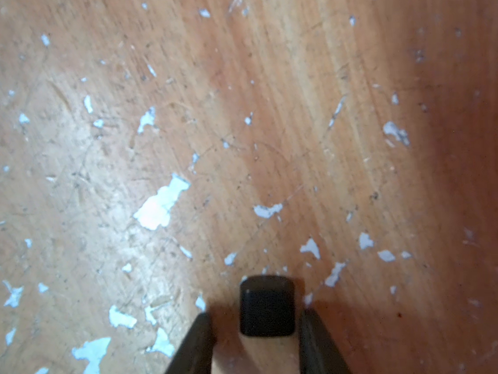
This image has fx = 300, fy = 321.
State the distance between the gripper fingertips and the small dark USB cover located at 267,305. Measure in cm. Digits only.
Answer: 0.8
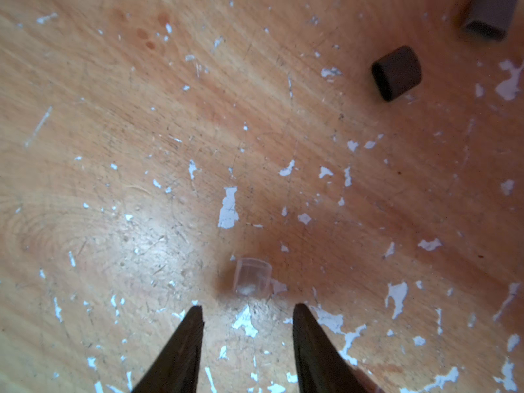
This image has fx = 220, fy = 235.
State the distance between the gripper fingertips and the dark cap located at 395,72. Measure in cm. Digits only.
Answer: 11.5
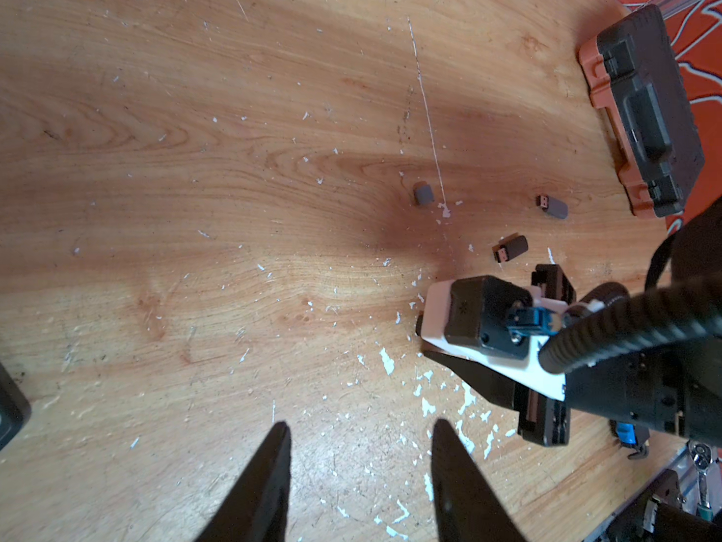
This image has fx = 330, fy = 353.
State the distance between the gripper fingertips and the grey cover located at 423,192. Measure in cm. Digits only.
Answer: 23.0
